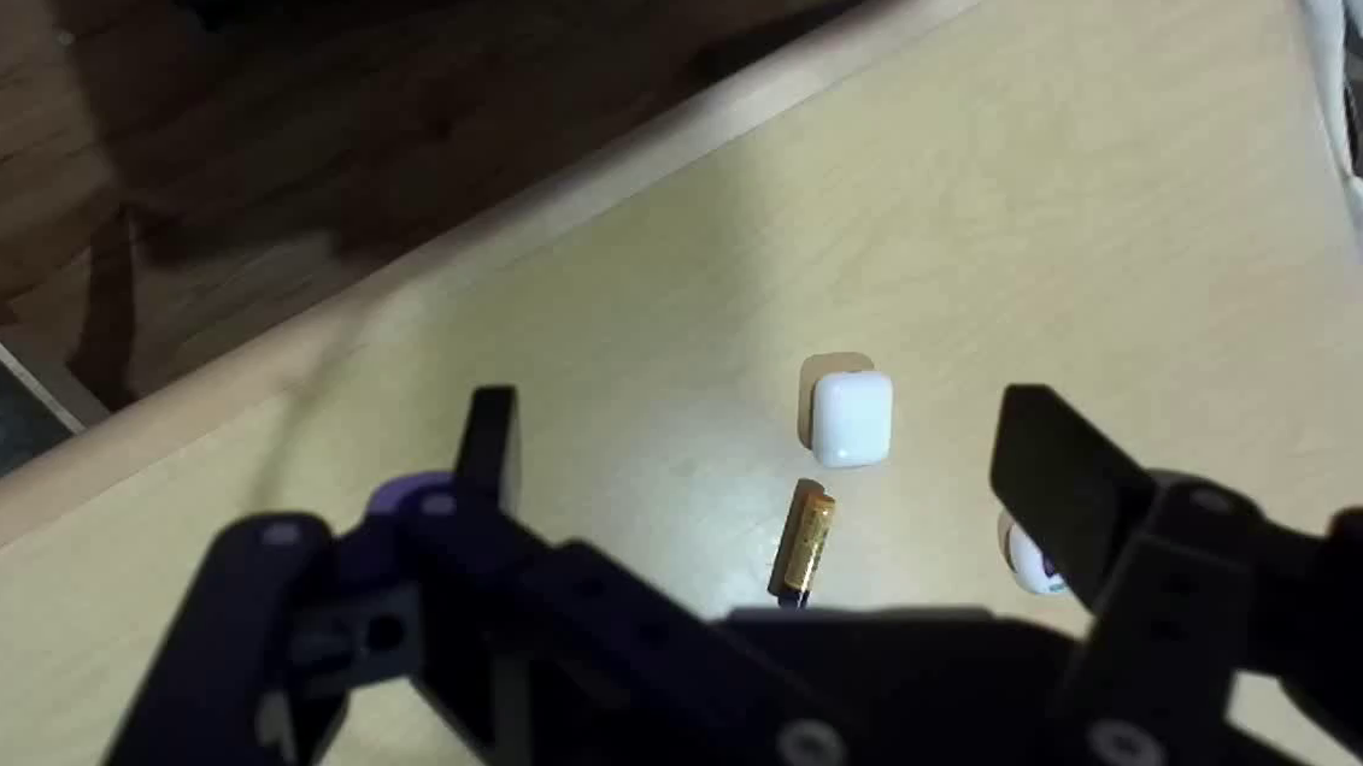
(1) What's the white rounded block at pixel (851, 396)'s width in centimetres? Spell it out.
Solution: four centimetres
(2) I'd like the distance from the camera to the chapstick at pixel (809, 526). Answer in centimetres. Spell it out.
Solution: fifty centimetres
